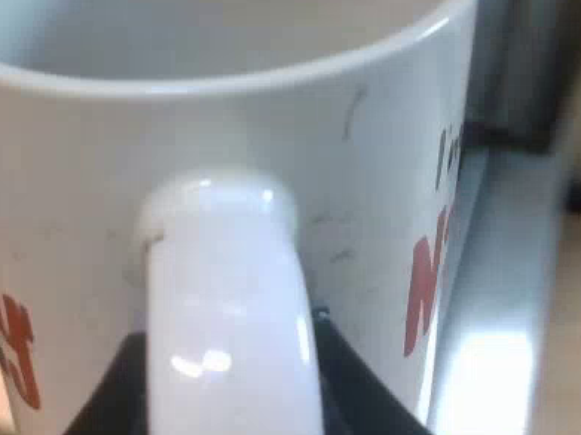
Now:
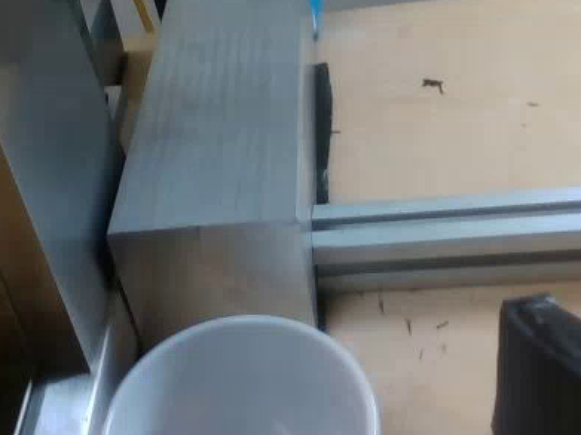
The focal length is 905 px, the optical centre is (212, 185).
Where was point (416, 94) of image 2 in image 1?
out of view
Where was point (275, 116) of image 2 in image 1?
out of view
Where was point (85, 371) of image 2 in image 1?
[546, 161]
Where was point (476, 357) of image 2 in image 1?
out of view
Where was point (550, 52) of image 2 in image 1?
out of view
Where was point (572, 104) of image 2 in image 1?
out of view
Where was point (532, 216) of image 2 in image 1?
out of view
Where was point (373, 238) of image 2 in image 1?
out of view
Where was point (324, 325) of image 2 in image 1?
out of view
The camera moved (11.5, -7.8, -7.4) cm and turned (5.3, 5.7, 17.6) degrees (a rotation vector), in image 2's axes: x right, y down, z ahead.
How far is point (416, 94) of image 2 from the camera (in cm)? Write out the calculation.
Same point in image 1: out of view, so can't triangulate
Depth by eye ≈ 54.2 cm
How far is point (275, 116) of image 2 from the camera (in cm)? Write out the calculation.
Same point in image 1: out of view, so can't triangulate
Depth by eye ≈ 40.8 cm
